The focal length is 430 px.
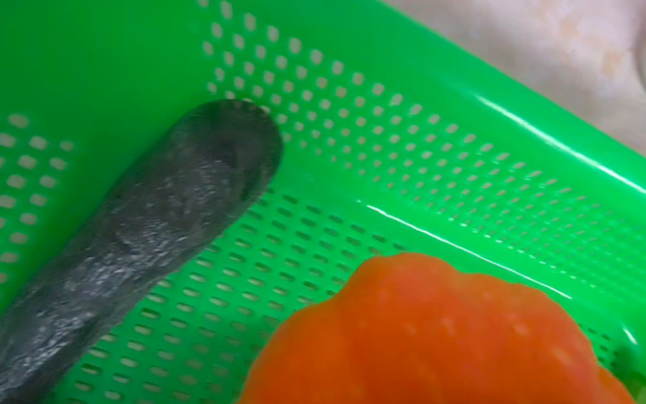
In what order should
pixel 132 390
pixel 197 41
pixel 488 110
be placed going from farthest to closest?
pixel 132 390 > pixel 197 41 > pixel 488 110

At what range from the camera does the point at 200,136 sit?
0.177 meters

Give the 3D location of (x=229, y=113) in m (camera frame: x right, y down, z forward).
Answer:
(-0.033, -0.031, 0.180)

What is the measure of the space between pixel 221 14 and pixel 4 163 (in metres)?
0.088

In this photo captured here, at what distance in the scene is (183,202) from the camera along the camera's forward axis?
0.177 meters

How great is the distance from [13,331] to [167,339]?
0.167 ft

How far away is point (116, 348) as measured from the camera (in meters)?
0.205

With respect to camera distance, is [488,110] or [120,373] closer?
[488,110]

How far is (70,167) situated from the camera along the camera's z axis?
203 mm

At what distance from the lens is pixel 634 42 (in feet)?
0.840

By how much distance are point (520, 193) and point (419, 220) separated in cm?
6.1

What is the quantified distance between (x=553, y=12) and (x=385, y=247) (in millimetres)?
175

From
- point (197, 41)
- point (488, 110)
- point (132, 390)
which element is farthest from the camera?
point (132, 390)

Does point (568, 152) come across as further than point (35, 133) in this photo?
No

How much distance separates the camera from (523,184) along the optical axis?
0.531 feet

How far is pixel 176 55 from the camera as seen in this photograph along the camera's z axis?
0.176 meters

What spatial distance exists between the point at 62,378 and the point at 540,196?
198 mm

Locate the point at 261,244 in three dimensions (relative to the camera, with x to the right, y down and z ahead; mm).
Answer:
(-26, 19, 215)

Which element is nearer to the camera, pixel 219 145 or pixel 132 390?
pixel 219 145

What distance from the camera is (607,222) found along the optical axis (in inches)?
6.29

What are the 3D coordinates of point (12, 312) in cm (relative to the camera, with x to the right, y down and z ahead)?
(-10.4, 3.7, 18.0)

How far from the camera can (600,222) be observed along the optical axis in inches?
6.38
